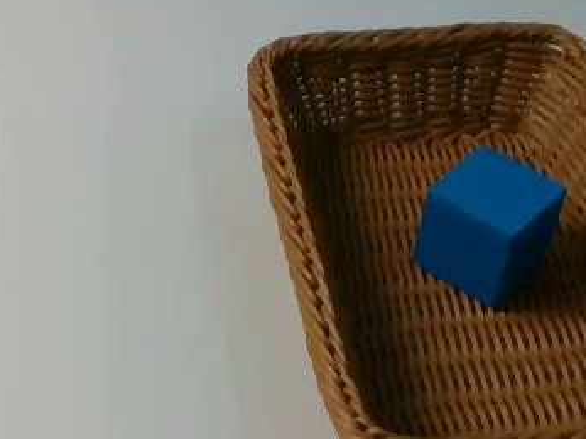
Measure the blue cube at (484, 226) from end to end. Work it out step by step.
Physical size ≈ 6.9 cm
Opposite edges: (455, 286), (517, 162)
Apparent size = √((517 - 455)² + (286 - 162)²) = 139 px
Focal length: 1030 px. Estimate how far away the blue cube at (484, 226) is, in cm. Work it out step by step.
Depth = focal length × physical size / apparent size = 1030 × 6.9 / 139 = 51.1 cm
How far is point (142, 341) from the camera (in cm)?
52.3
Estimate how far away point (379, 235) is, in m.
0.569
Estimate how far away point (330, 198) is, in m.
0.589
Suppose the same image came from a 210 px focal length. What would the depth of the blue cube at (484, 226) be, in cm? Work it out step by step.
Depth = focal length × physical size / apparent size = 210 × 6.9 / 139 = 10.4 cm
